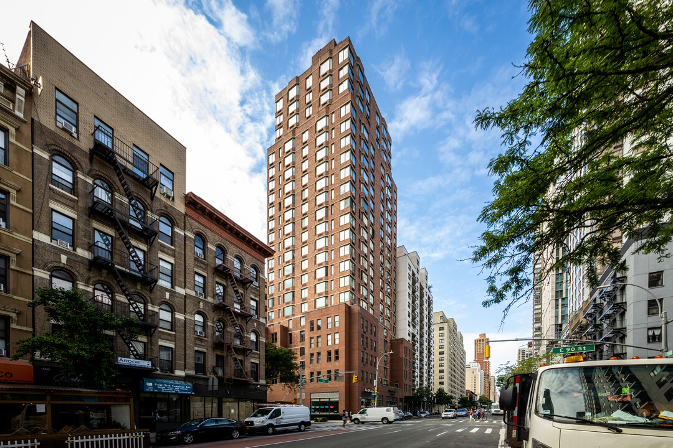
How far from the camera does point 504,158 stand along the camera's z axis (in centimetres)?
698

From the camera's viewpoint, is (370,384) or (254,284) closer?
(254,284)

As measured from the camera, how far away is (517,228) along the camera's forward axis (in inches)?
286

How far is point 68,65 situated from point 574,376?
96.1 feet

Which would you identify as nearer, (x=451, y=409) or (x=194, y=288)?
(x=194, y=288)

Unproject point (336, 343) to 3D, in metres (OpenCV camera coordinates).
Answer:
(-0.05, 18.98, 62.03)

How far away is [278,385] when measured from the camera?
70938mm

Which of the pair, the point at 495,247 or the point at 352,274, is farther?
the point at 352,274

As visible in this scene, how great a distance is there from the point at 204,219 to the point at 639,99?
1263 inches

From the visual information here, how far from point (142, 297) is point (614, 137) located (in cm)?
2742

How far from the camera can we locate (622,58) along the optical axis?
5129 mm

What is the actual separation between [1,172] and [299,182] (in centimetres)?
5543

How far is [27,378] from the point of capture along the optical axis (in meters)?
17.2

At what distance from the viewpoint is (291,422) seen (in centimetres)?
2898

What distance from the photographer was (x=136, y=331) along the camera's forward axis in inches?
808

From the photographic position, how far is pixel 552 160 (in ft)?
21.5

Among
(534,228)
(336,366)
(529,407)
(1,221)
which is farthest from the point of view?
(336,366)

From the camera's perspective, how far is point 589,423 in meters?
4.25

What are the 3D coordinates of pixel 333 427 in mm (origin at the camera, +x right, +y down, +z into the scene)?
(-259, 18784, 36188)

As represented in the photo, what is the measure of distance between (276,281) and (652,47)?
235 feet

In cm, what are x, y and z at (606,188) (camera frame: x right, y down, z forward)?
(478, -63, 693)

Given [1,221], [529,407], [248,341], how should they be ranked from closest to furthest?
1. [529,407]
2. [1,221]
3. [248,341]

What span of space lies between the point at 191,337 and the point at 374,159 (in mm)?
56018
